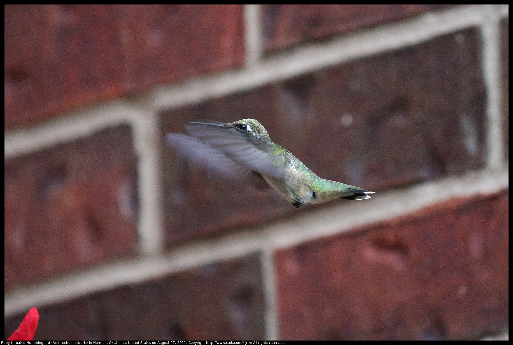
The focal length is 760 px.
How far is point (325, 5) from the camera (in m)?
0.445
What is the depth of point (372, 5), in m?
0.436
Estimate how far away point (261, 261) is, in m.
0.456
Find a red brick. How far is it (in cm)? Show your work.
Location: (361, 152)
Endpoints: (166, 190), (482, 85)
Span in pixels = √((482 - 166)² + (190 - 85)²) = 333 px
True span ≈ 19.2 cm
Distance = focal length · true span / span in pixels = 760 · 19.2 / 333 = 43.8 cm
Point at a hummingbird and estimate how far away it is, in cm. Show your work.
Location: (256, 160)
Endpoints: (167, 134), (369, 197)
Span in pixels = √((369 - 167)² + (197 - 134)²) = 212 px
True span ≈ 9.6 cm
Distance = focal length · true span / span in pixels = 760 · 9.6 / 212 = 34.4 cm
